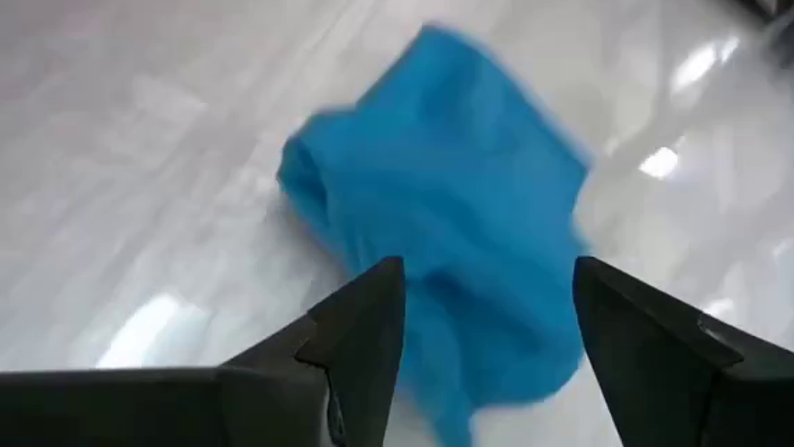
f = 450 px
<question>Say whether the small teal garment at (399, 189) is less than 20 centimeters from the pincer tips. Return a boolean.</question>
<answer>True</answer>
